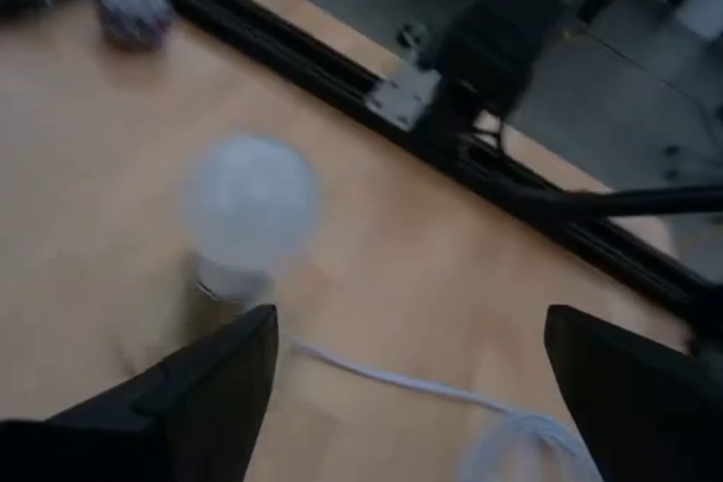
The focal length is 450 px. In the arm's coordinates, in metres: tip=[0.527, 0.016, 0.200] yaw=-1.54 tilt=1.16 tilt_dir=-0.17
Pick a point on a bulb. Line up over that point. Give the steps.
Bulb: pixel (250, 200)
Spot straight below the gripper: below the image
Gap right in the image ≈ -0.044 m
Gap up in the image ≈ 0.073 m
Image right, in the arm's axes = (cos(yaw), sin(yaw)) = (cos(-1.54), sin(-1.54)) = (0.031, -1.000)
Image up, in the arm's axes = (-sin(yaw), cos(yaw)) = (1.000, 0.031)
Move = gap right * image right + gap up * image up = -0.044 * (0.031, -1.000) + 0.073 * (1.000, 0.031) = (0.072, 0.046) m
Target = tip + move = (0.527, 0.016) + (0.072, 0.046) = (0.599, 0.062) m
Distance to move = sqrt(0.072^2 + 0.046^2) = 0.085 m
Already lined up (within 0.02 m)? 0.085 >= 0.02, so no
